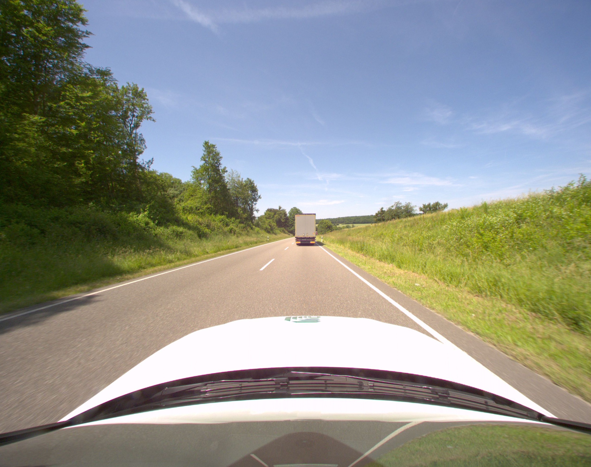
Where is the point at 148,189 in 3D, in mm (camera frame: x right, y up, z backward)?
(-21197, 5959, -31009)

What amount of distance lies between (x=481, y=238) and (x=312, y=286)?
25.1 ft

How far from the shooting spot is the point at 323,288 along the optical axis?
6076 mm

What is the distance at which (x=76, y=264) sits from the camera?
9.07 meters

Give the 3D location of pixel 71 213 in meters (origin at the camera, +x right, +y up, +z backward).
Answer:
(-15.70, 1.30, -15.22)

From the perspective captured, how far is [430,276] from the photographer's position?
7.41 m

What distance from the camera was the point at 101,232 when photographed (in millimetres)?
13451

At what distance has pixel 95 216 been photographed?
14146mm

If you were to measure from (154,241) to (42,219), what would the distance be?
19.0ft

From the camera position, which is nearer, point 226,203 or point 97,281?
point 97,281

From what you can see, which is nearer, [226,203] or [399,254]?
[399,254]

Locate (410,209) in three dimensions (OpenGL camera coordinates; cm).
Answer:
(3607, 726, -7185)

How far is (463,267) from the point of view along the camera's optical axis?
617 centimetres

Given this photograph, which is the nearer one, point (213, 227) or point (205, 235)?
point (205, 235)

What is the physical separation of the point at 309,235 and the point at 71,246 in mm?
19738

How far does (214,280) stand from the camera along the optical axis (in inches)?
289

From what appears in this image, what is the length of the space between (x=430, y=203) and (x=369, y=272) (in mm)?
72960

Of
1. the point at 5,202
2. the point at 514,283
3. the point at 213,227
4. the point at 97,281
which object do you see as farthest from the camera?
the point at 213,227

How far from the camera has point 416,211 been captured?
72.9 meters

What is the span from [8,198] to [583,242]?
27690 mm

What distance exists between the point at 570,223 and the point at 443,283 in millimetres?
5304

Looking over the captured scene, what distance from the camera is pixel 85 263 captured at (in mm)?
7966

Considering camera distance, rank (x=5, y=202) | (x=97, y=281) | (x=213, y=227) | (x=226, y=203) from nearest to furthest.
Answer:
(x=97, y=281)
(x=5, y=202)
(x=213, y=227)
(x=226, y=203)
